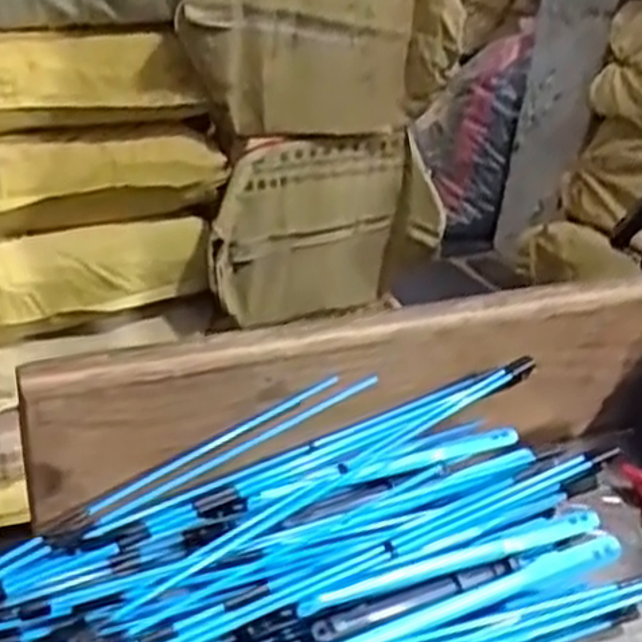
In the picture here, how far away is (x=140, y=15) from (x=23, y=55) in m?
0.179

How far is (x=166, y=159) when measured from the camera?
1.388 metres

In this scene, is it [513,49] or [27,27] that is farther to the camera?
[513,49]

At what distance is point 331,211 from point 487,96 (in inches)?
46.36

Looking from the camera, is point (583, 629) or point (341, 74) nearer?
point (583, 629)

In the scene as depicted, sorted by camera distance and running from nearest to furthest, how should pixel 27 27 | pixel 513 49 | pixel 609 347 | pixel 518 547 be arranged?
pixel 518 547 < pixel 609 347 < pixel 27 27 < pixel 513 49

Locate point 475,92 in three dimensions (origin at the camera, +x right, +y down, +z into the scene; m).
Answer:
(0.403, -0.597, 2.557)

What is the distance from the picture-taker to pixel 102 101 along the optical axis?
129.9cm

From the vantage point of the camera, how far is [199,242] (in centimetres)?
144.3

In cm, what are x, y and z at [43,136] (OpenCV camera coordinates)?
(-37.5, -24.9, 128.8)

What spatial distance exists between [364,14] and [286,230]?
33.3 cm

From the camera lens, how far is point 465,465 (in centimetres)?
46.1

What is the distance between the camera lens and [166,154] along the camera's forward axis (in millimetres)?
1386

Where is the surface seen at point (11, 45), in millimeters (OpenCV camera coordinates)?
(-382, -340, 1178)

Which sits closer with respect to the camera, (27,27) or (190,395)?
(190,395)

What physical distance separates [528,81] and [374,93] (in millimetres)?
1017

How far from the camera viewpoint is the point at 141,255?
1.403 metres

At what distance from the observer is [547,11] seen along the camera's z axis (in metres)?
2.390

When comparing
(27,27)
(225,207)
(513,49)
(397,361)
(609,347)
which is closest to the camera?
(397,361)

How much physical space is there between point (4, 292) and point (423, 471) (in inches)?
38.71

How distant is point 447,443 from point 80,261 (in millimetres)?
984

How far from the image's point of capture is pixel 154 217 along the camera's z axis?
55.64 inches

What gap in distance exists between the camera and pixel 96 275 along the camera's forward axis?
4.403 ft
